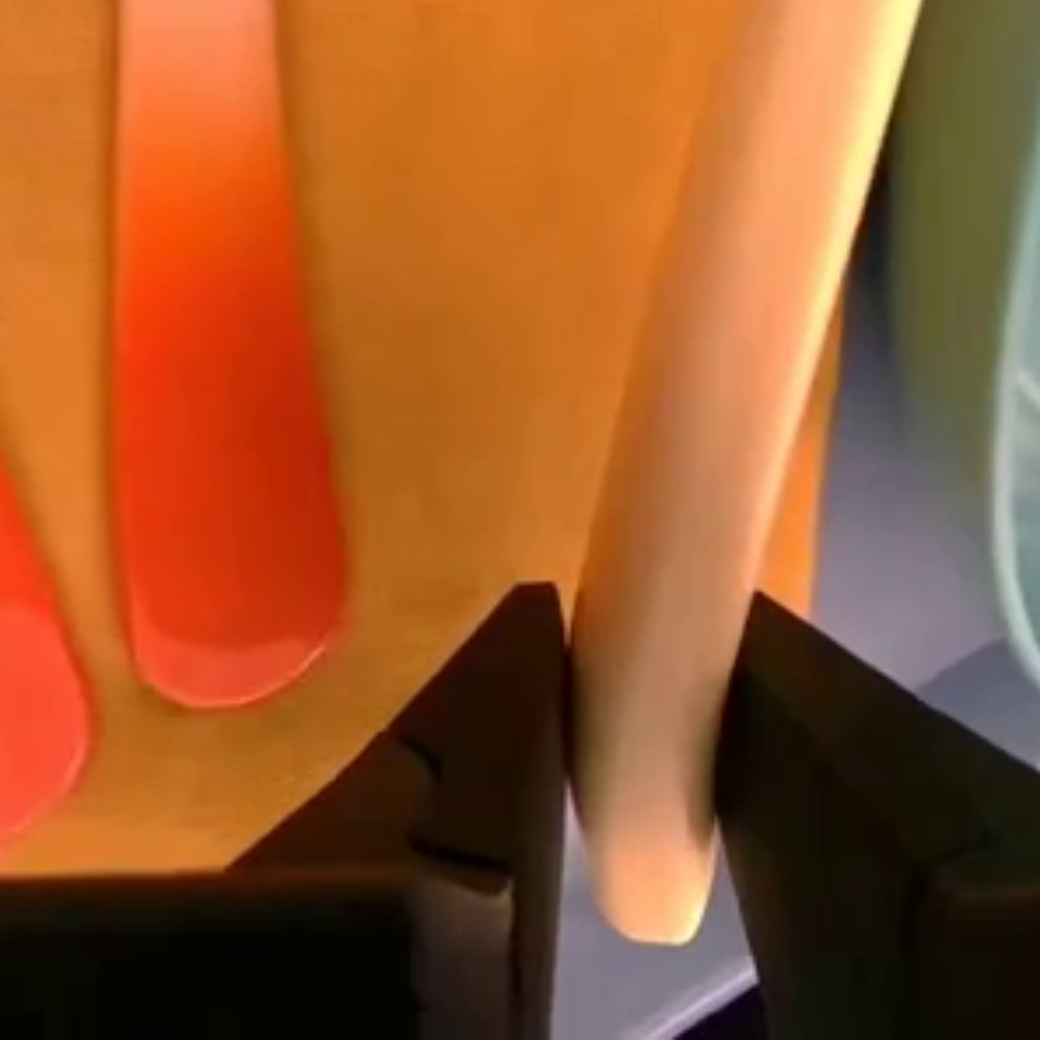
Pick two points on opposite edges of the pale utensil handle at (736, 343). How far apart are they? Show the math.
Physical size ≈ 1.2 cm
Opposite edges: (648, 322), (815, 363)
Size in the image = √((815 − 648)² + (363 − 322)²) = 172 px
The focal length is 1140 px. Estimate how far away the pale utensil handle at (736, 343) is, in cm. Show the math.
Depth = focal length × physical size ÷ size in the image = 1140 × 1.2 ÷ 172 = 8.0 cm
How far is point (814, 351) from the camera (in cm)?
8.1
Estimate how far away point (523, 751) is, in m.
0.072
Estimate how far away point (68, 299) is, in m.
0.083
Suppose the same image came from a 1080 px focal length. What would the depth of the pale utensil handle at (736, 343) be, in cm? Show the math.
Depth = focal length × physical size ÷ size in the image = 1080 × 1.2 ÷ 172 = 7.5 cm
